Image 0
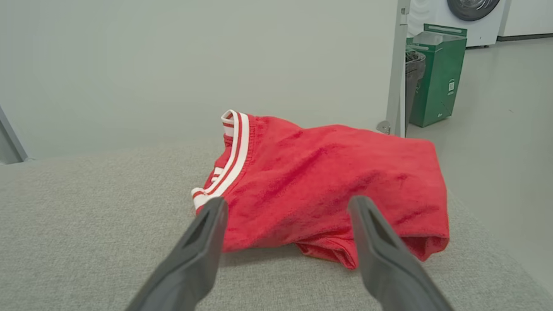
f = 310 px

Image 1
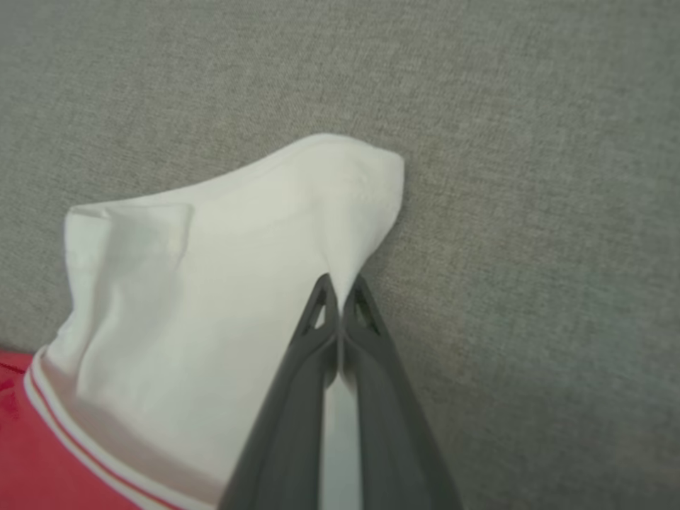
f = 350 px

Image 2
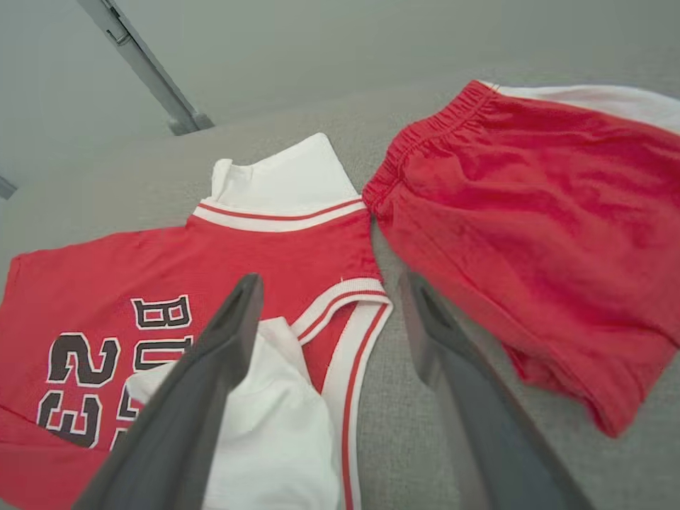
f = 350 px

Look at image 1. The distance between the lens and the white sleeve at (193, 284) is 11.7 centimetres.
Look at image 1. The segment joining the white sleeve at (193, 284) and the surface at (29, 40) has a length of 16.6 centimetres.
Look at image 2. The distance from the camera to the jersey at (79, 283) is 32.7 centimetres.
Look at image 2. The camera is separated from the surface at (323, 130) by 33.9 centimetres.
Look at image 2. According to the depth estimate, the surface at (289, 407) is 17.7 centimetres from the camera.
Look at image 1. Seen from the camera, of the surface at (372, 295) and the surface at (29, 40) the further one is the surface at (29, 40).
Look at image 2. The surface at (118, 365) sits 25.8 centimetres from the camera.
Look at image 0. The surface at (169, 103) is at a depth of 70.9 centimetres.
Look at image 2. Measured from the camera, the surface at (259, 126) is 39.4 centimetres away.
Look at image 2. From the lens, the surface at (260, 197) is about 30.4 centimetres away.
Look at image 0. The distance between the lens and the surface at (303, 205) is 22.2 centimetres.
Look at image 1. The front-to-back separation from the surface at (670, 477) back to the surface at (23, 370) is 4.1 centimetres.
